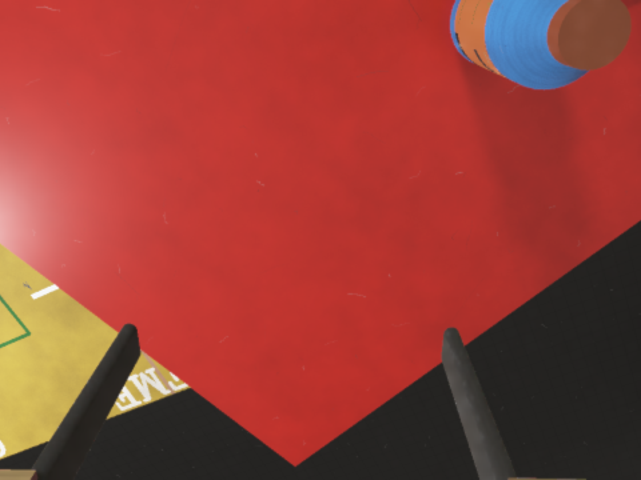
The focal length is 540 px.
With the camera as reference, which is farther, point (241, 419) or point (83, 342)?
point (241, 419)

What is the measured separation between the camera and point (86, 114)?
39.2 cm

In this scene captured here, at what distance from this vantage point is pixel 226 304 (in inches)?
18.00

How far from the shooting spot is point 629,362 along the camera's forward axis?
1.224 m

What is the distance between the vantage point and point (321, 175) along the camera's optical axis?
40.9 centimetres

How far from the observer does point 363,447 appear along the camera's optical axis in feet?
4.405

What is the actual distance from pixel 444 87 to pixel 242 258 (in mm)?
204

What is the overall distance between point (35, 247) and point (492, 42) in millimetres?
375

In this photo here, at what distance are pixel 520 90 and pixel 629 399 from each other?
46.02 inches

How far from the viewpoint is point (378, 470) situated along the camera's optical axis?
1.374 metres

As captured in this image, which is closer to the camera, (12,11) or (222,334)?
(12,11)

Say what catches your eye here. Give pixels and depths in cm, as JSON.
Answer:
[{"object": "bottle", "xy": [540, 38], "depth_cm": 24.6}]

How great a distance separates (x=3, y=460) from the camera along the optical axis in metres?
1.379

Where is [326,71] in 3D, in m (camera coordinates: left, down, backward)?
(-0.004, -0.119, -0.377)

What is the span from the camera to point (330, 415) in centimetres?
50.6

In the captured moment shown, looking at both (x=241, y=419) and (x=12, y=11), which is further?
(x=241, y=419)

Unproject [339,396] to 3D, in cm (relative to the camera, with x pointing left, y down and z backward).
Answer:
(-1.8, 14.5, -49.7)

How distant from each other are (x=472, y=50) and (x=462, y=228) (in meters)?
0.149
